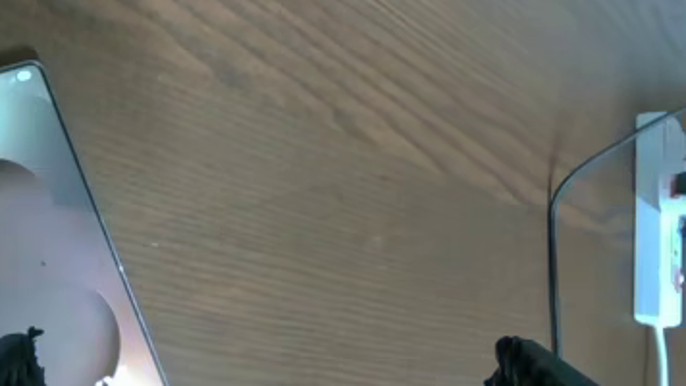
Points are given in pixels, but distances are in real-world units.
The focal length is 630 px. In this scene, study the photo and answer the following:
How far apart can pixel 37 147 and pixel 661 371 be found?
608 mm

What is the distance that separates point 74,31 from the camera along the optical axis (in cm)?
24.8

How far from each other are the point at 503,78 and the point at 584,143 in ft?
0.441

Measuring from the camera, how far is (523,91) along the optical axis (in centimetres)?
50.1

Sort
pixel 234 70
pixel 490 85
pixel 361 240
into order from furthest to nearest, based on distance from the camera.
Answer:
pixel 490 85 > pixel 361 240 > pixel 234 70

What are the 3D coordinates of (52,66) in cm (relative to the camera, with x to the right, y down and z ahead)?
(-11.8, -5.1, 24.1)

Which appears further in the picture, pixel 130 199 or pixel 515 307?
pixel 515 307

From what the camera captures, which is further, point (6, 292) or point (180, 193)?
point (180, 193)

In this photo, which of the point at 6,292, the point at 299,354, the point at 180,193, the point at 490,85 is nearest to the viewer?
the point at 6,292

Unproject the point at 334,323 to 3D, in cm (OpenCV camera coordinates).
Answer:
(-0.6, 7.0, 34.6)

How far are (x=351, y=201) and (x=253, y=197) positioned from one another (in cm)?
7.0

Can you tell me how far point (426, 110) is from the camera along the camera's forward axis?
1.352 feet

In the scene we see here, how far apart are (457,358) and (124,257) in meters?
0.244

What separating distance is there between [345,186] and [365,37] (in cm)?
9.2

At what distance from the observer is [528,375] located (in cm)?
9.4

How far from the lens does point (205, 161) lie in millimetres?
291

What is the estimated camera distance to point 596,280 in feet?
1.865

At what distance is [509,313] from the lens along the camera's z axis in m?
0.470

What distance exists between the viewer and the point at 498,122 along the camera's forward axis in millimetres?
471

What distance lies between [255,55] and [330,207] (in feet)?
0.304

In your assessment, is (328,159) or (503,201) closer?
(328,159)

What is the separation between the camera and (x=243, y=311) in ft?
0.999

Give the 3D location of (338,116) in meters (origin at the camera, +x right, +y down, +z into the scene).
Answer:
(-0.004, -0.044, 0.355)
